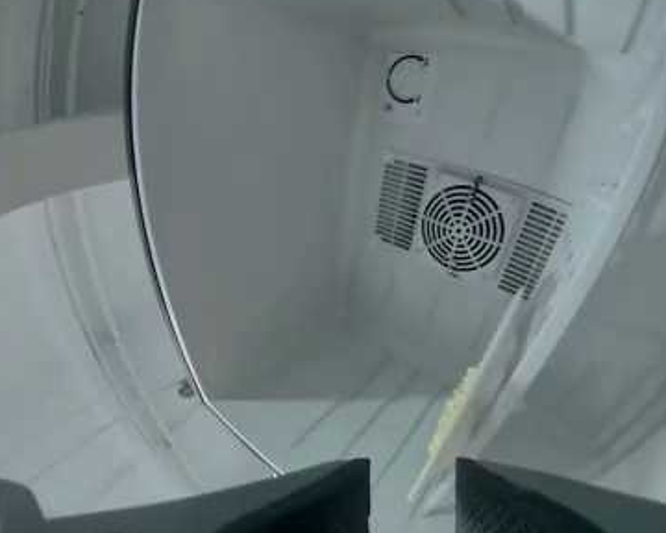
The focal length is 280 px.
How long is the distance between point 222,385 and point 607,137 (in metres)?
0.40

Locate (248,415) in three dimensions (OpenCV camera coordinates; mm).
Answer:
(-90, 141, 256)

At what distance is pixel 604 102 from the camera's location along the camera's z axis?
0.14 meters

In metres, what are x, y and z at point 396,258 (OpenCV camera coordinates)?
(0.069, -0.010, 0.306)

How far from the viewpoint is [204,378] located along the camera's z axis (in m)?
0.26

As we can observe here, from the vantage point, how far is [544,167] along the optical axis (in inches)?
7.16

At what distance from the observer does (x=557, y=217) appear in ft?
0.60

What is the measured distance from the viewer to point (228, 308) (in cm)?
25.3

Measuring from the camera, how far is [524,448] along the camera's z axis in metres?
0.20

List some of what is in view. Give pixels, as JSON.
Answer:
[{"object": "plate", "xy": [493, 378]}]

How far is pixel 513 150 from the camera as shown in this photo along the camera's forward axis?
196 millimetres

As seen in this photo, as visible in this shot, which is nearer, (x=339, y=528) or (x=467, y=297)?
(x=339, y=528)

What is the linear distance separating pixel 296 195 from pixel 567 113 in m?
0.24

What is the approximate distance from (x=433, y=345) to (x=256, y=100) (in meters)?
0.29

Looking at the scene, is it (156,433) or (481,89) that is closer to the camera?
(481,89)

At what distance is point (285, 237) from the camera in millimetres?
281

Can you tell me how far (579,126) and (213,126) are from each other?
261 millimetres

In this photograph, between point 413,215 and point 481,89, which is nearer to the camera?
point 481,89
